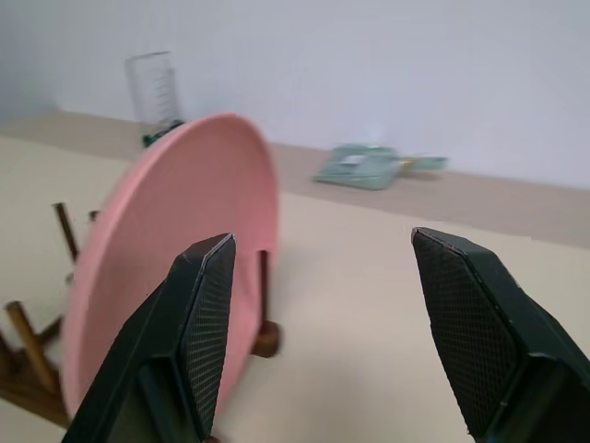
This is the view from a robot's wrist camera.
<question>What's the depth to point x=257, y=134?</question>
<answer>Roughly 21.9 cm</answer>
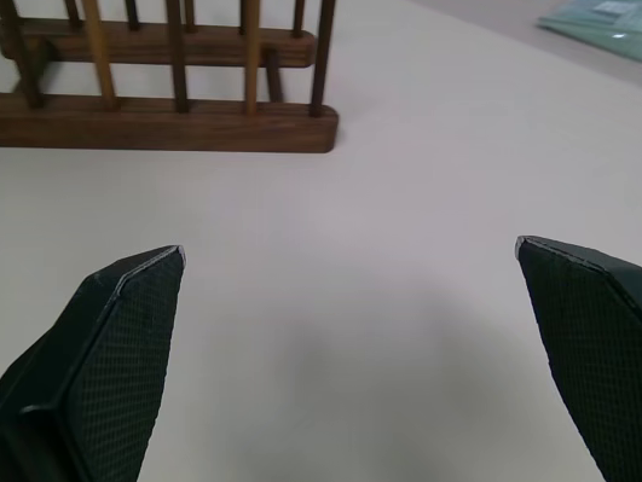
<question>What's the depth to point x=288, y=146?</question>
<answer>Roughly 27.8 cm</answer>
